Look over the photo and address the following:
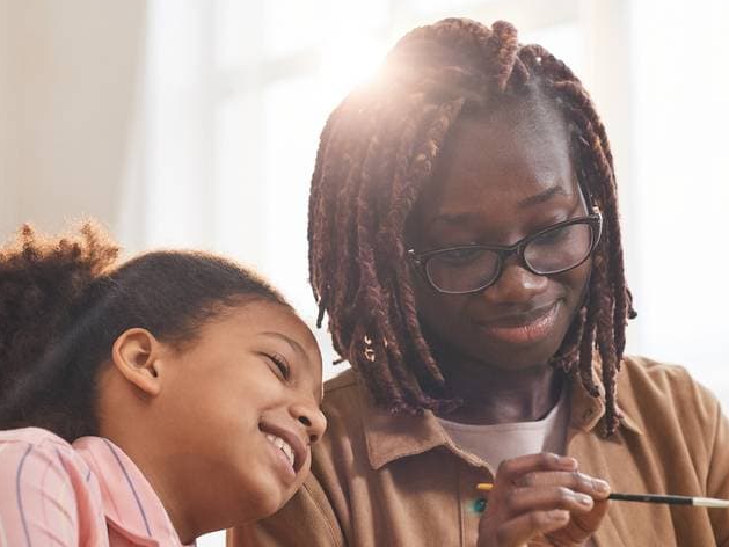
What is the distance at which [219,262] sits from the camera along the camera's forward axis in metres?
1.52

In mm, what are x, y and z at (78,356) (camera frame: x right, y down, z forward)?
(-268, 78, 1435)

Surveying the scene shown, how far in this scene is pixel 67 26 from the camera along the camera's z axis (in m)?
5.16

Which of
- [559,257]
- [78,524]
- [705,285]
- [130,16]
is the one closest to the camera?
[78,524]

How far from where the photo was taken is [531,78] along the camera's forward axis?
5.21ft

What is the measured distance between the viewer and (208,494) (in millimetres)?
1338

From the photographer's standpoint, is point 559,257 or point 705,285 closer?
point 559,257

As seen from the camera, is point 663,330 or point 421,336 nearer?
point 421,336

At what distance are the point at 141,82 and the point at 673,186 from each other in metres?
1.97

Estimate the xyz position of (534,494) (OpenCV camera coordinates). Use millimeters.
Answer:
(134, 174, 1187)

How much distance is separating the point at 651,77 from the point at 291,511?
2145mm

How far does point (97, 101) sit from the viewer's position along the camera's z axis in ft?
16.4

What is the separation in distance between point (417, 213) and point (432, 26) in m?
0.24

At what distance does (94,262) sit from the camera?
155 cm

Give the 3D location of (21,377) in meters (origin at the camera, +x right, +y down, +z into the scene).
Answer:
(-0.32, 0.10, 1.45)

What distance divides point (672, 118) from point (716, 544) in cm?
187

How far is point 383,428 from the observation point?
154 centimetres

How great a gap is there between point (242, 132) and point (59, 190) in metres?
0.99

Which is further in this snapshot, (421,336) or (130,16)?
(130,16)

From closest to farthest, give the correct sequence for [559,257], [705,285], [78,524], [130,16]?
1. [78,524]
2. [559,257]
3. [705,285]
4. [130,16]

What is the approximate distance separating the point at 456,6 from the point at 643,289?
112 cm

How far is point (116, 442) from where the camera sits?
1.37m

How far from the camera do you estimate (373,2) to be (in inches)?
166
